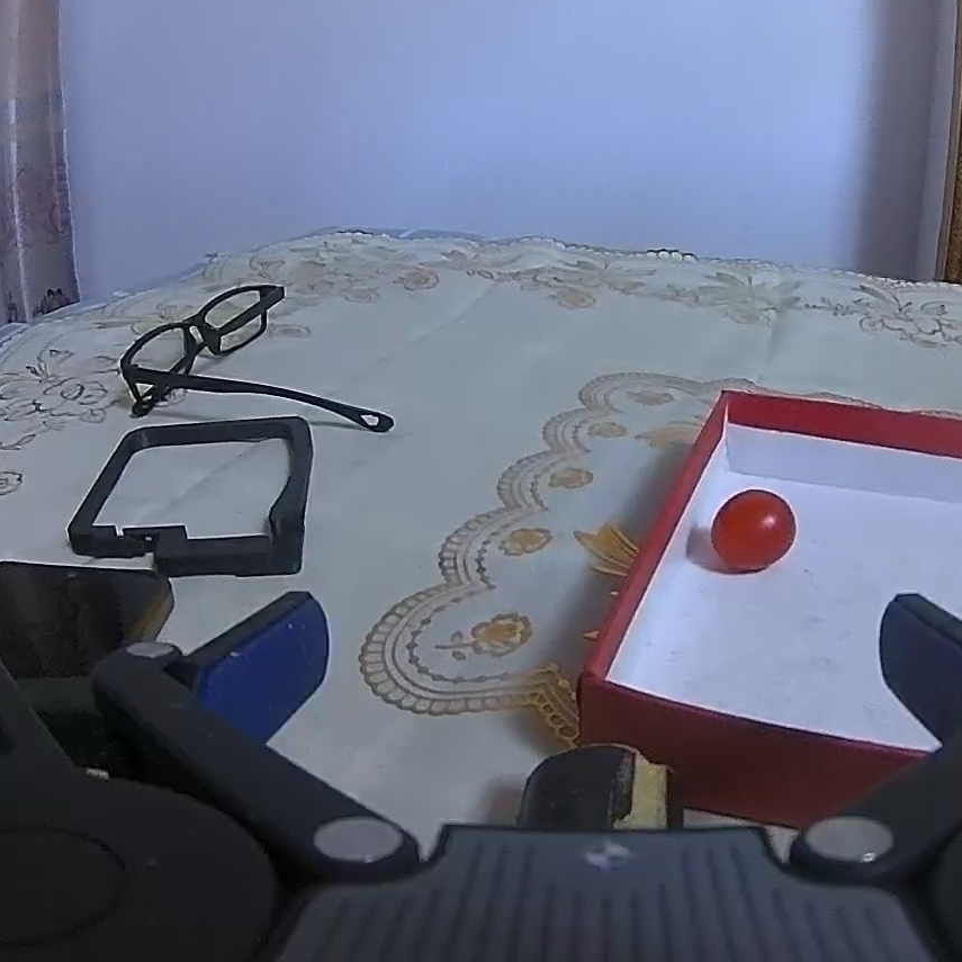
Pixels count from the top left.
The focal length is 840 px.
Give me the range from the camera to the small red tomato located at [756, 529]. Round it. Use a full sentence. -> The distance between the lens and the small red tomato located at [756, 529] is 27cm.
Grasp planning: width of the small red tomato located at [756, 529]? Round it. Use a full sentence. -> The breadth of the small red tomato located at [756, 529] is about 3cm.
Compute the norm of the vector from the dark phone located at [51, 620] to the small red tomato located at [756, 529]. Round it. Use a full sentence. -> The estimated distance from the small red tomato located at [756, 529] to the dark phone located at [51, 620] is 23cm.
